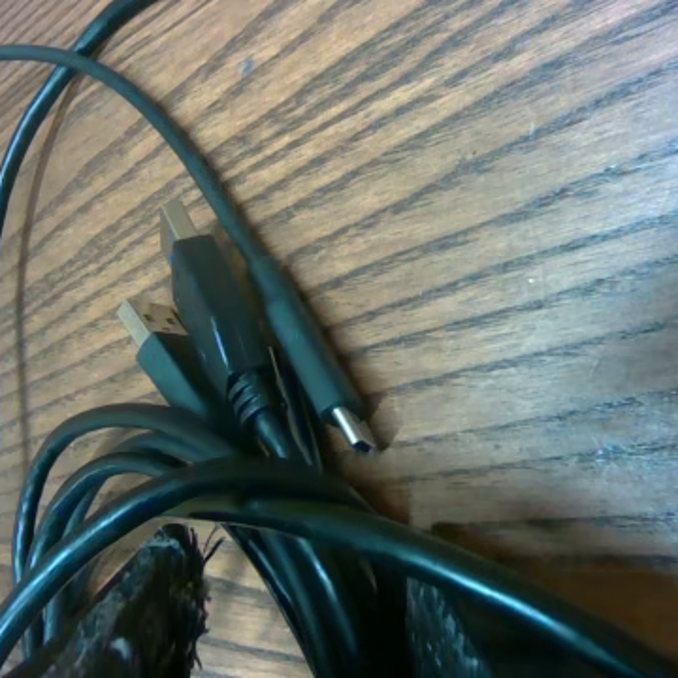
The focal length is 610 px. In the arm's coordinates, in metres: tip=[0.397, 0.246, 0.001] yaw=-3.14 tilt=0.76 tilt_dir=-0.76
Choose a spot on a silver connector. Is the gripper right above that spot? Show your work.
Silver connector: pixel (353, 430)
Going straight down, the gripper lands at: (311, 560)
Offset right in the picture ≈ 0.003 m
Offset up in the picture ≈ 0.020 m
Picture right, in the arm's axes = (cos(yaw), sin(yaw)) = (cos(-3.14), sin(-3.14)) = (-1.000, -0.002)
Picture up, in the arm's axes = (-sin(yaw), cos(yaw)) = (0.002, -1.000)
Move = offset right · picture right + offset up · picture up = 0.003 · (-1.000, -0.002) + 0.020 · (0.002, -1.000) = (-0.003, -0.020) m
Goal = tip + move = (0.397, 0.246) + (-0.003, -0.020) = (0.394, 0.226) m
Length of the move = √((-0.003)² + (-0.020)²) = 0.02022 m
Lined up (within 0.02 m)? 0.02022 ≥ 0.02, so no
